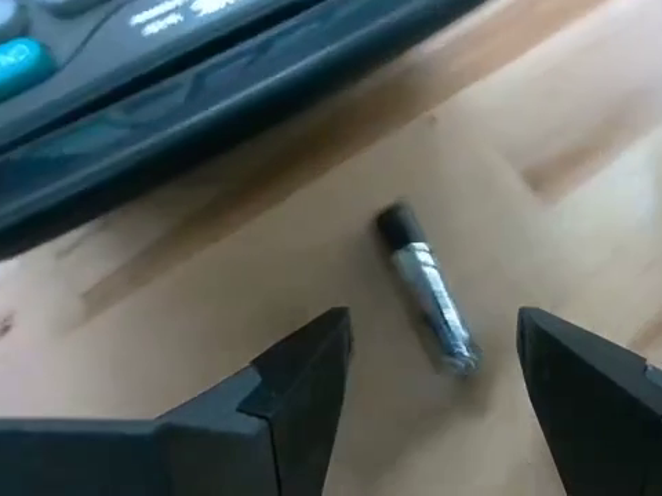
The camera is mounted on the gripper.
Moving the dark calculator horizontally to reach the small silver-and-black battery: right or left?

right

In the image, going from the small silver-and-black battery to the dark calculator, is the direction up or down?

up

